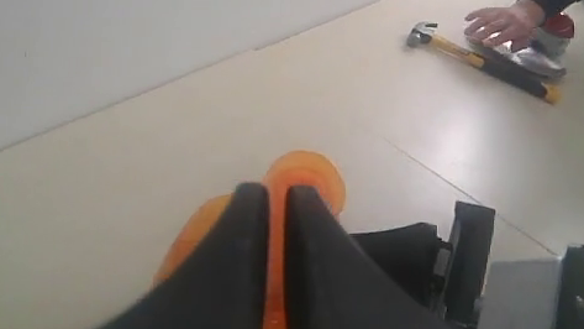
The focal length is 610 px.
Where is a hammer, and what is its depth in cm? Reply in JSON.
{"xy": [422, 35], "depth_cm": 102.0}
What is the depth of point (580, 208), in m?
0.772
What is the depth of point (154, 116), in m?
0.652
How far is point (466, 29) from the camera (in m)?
1.111
